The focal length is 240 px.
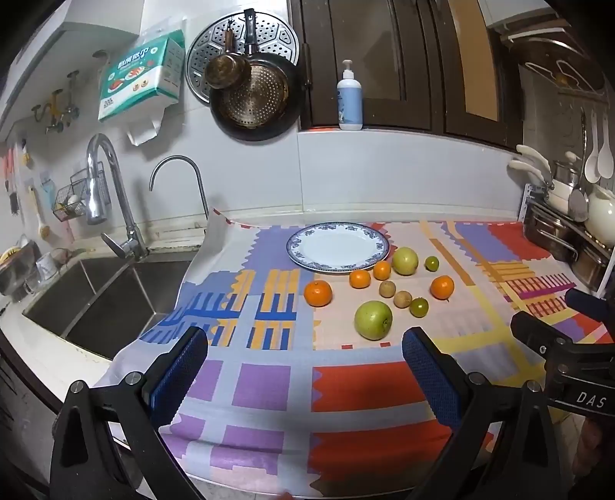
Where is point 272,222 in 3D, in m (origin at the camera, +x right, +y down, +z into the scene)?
(-0.085, -0.101, 0.608)

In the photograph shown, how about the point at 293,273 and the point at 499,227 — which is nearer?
the point at 293,273

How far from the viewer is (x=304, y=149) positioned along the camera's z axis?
0.521 m

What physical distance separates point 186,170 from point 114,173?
22.0 cm

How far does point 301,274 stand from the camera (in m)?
0.435

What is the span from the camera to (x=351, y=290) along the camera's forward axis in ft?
1.256

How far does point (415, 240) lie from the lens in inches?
20.47

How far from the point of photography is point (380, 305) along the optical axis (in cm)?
28.1

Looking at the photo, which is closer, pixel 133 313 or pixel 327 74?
pixel 327 74

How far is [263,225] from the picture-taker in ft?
2.006

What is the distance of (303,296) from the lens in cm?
38.1

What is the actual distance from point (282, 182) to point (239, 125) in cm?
17.9

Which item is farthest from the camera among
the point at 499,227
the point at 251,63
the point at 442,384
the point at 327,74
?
the point at 499,227

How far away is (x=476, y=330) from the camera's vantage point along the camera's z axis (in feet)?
0.880

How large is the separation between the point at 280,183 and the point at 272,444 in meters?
0.543

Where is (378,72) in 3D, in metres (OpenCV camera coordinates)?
(0.199, -0.510, 0.462)

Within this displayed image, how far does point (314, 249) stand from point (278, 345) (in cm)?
25.6

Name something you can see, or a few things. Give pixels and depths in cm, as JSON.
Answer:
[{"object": "small green citrus", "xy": [418, 306], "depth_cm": 30.7}, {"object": "yellow-green apple", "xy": [405, 260], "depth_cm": 38.4}, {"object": "large green apple", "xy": [373, 320], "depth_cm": 27.1}, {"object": "blue-rimmed plate", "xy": [300, 246], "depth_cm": 51.2}, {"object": "patterned cloth", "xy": [346, 389], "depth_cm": 23.1}]
